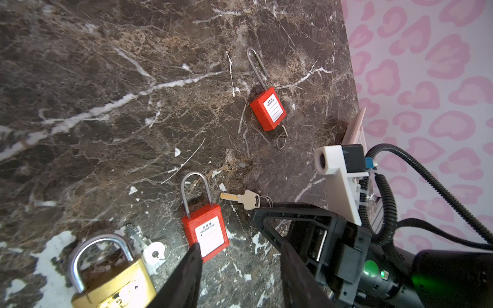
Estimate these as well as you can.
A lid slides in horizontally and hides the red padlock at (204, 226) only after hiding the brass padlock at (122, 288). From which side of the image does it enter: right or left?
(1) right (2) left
(2) left
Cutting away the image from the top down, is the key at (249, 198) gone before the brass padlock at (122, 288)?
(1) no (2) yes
(2) yes
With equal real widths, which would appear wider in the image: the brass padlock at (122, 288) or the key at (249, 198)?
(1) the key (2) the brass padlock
(2) the brass padlock
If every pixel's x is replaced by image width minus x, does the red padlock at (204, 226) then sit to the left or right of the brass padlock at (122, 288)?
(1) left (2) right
(1) left
